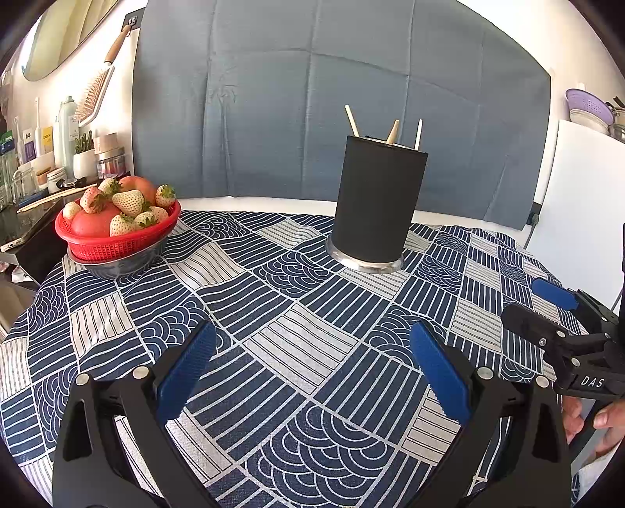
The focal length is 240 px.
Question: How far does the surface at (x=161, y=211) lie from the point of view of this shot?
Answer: ~0.245 m.

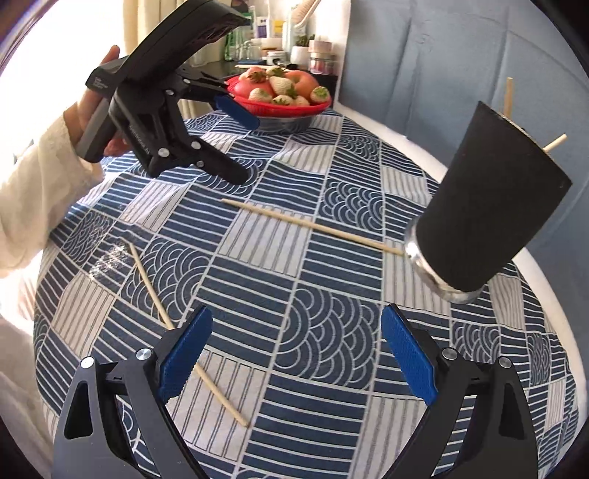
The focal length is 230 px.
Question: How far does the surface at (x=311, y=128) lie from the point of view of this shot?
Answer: ~0.359 m.

